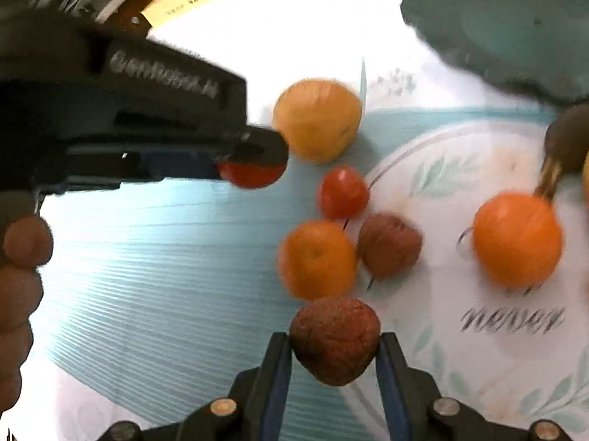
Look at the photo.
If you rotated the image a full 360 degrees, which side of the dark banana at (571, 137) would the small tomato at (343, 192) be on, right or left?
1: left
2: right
1
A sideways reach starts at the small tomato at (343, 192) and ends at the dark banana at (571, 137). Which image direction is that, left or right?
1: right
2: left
1
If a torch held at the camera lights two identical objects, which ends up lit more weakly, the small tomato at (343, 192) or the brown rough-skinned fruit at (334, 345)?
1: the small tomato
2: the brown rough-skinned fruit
1
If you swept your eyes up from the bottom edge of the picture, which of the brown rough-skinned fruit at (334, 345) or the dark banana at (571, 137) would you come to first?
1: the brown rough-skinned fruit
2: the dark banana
1
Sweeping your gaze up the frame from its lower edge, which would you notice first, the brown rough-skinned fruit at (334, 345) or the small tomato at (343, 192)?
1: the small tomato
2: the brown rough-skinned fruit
2
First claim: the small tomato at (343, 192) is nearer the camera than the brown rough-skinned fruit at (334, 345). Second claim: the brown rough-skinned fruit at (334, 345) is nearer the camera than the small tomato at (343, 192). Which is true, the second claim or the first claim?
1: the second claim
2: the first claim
1
